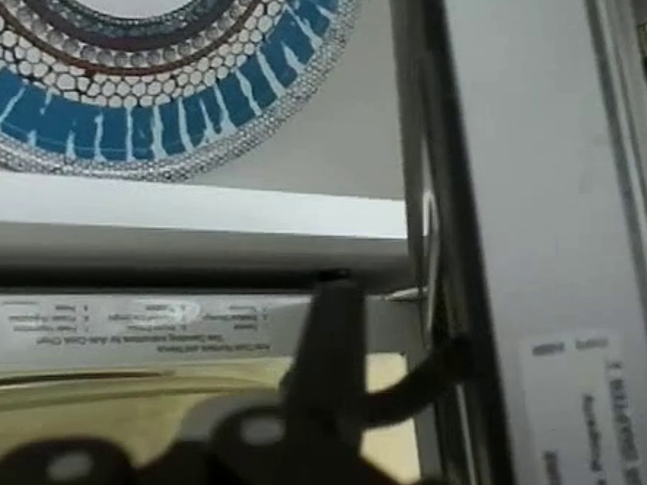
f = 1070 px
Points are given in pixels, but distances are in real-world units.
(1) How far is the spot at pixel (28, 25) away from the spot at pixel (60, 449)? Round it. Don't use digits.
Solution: Seventy-seven centimetres.
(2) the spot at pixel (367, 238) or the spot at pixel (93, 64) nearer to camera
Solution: The spot at pixel (367, 238).
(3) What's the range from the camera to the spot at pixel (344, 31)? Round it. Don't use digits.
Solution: One hundred centimetres.
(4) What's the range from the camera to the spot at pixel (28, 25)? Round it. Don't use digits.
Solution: Eighty-three centimetres.
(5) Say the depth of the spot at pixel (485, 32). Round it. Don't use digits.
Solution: Nineteen centimetres.
